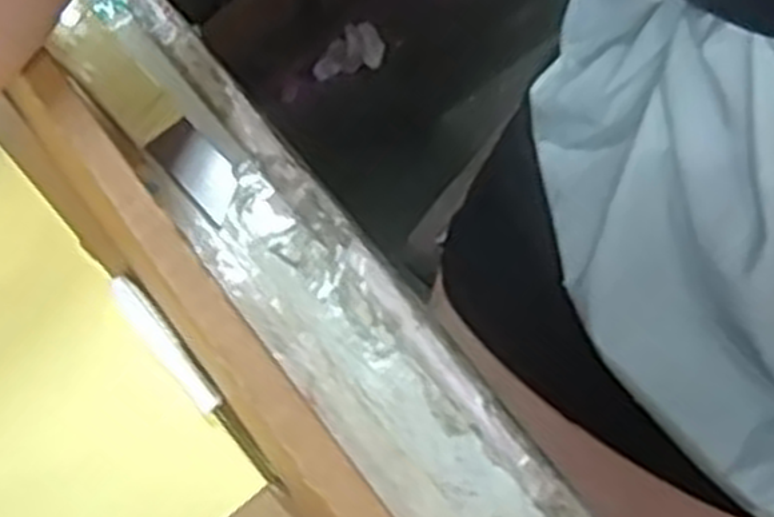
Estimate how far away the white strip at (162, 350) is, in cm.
31.9
